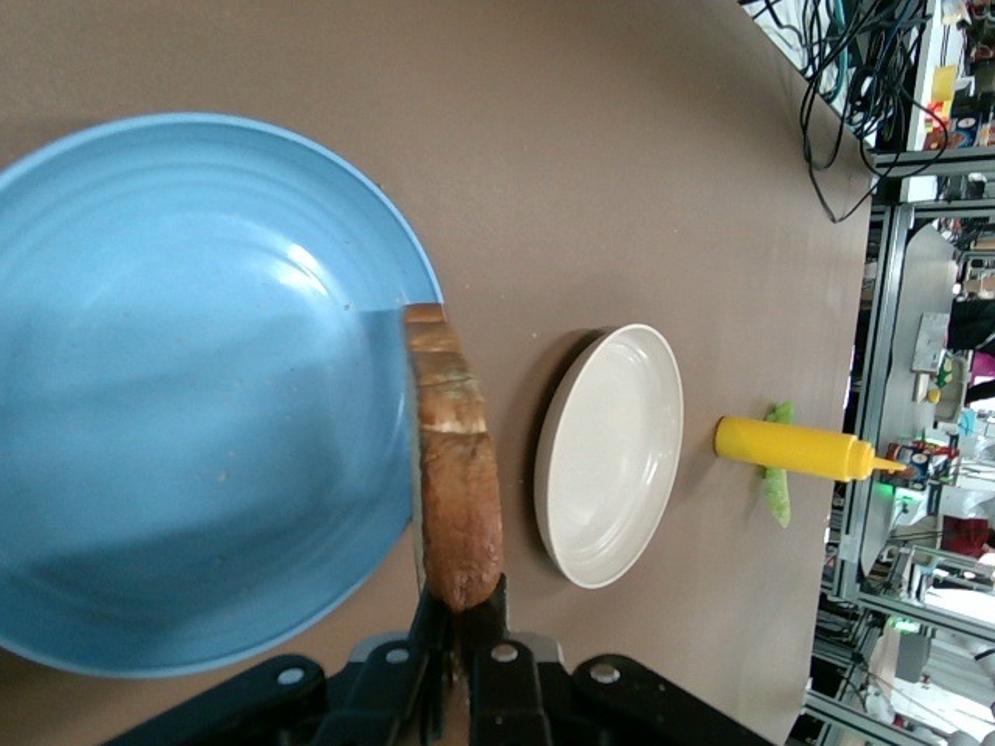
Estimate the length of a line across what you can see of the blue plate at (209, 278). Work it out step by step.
Real span ≈ 20.4 cm
Opposite edges: (219, 115), (219, 664)
Apparent span = 664 − 115 = 549 px
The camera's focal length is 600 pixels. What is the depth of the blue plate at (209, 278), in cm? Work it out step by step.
Depth = focal length × real span ÷ apparent span = 600 × 20.4 ÷ 549 = 22.3 cm
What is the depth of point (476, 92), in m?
0.333
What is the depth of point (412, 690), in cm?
10.6
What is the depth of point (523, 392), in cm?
40.1
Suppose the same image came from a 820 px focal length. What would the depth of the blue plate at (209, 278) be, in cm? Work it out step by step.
Depth = focal length × real span ÷ apparent span = 820 × 20.4 ÷ 549 = 30.5 cm
